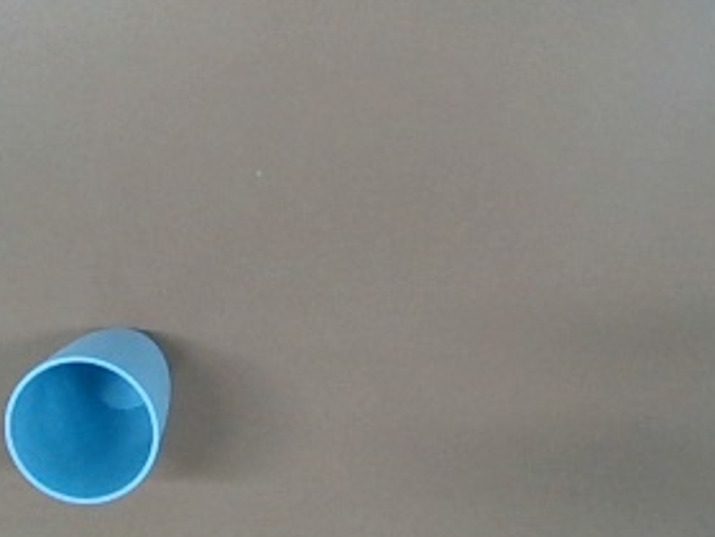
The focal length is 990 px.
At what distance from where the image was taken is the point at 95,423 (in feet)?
1.869

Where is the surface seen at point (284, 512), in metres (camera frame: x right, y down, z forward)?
(-0.046, 0.152, 0.618)

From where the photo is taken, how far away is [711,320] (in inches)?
23.69

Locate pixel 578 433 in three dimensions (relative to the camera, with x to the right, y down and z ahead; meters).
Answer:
(0.134, 0.100, 0.613)

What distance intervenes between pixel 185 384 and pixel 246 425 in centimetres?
4.5

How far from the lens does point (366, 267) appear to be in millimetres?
589

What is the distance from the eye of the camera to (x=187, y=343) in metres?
0.595

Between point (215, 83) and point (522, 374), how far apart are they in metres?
0.251

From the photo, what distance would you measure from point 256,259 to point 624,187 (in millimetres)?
219

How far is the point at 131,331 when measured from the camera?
23.24 inches

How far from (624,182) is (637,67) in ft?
0.216

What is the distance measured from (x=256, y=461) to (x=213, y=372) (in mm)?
63

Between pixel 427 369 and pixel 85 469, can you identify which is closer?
pixel 85 469

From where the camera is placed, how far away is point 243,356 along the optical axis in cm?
59.7

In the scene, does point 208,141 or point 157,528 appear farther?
point 157,528

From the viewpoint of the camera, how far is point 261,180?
1.891 ft

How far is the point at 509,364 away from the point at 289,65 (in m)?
0.220

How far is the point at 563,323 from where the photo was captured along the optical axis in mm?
599

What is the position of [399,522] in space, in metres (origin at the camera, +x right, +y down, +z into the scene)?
(0.025, 0.158, 0.621)

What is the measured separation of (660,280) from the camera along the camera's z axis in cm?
59.6

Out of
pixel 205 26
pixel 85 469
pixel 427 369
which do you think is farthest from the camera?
pixel 427 369

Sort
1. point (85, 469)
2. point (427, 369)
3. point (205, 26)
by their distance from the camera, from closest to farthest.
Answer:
1. point (85, 469)
2. point (205, 26)
3. point (427, 369)

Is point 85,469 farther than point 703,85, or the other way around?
point 703,85
